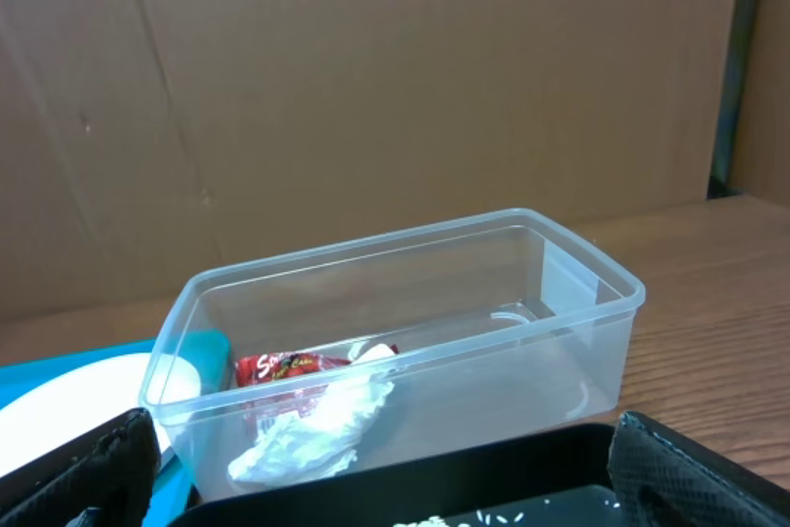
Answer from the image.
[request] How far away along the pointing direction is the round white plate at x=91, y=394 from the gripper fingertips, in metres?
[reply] I'd say 0.260 metres.
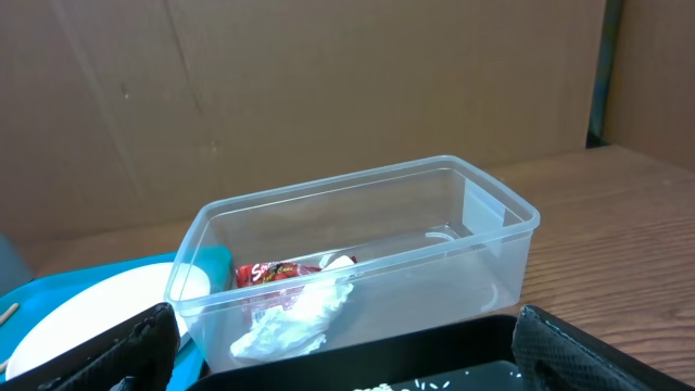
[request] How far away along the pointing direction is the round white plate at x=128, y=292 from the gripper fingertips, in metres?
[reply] I'd say 0.260 metres.
